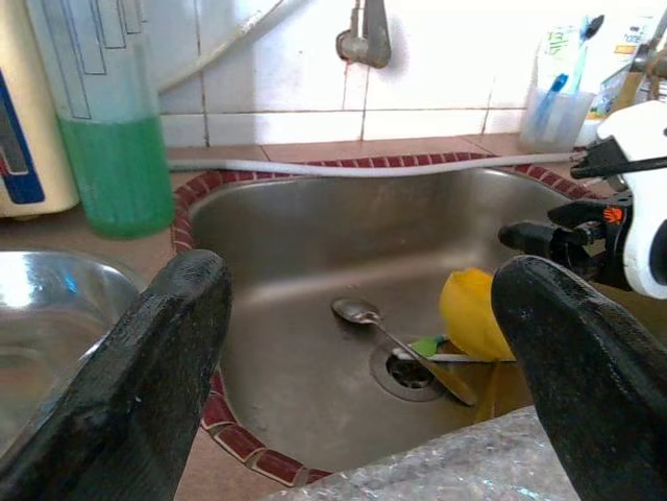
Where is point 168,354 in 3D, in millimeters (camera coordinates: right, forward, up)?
(-27, 67, -17)

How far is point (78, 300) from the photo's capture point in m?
0.22

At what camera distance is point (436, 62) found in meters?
0.52

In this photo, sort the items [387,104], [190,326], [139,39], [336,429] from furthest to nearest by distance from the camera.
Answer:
[387,104] → [336,429] → [139,39] → [190,326]

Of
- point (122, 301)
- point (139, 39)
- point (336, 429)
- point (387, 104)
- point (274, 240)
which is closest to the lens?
point (122, 301)

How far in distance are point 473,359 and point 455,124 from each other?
0.33 metres

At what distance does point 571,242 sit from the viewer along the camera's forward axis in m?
0.28

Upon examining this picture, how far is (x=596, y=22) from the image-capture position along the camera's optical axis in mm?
444

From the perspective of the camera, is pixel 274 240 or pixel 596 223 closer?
pixel 596 223

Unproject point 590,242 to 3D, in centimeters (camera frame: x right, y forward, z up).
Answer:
(16.6, 27.0, 0.5)

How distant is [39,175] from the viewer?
259 millimetres

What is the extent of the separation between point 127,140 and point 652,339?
0.919 ft

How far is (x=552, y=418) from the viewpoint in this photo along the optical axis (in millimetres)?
78

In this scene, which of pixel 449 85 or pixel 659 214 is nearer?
pixel 659 214

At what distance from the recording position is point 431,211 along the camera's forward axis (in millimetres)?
513

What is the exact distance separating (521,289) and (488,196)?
1.506ft

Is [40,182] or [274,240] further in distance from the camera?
[274,240]

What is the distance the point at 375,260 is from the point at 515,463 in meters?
0.38

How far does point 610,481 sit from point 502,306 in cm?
4.0

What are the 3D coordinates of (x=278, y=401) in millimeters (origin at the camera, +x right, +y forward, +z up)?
(-50, 370, -134)

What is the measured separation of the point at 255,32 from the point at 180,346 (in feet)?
1.42

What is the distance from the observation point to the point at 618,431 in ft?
0.21

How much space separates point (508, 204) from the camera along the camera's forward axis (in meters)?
0.51
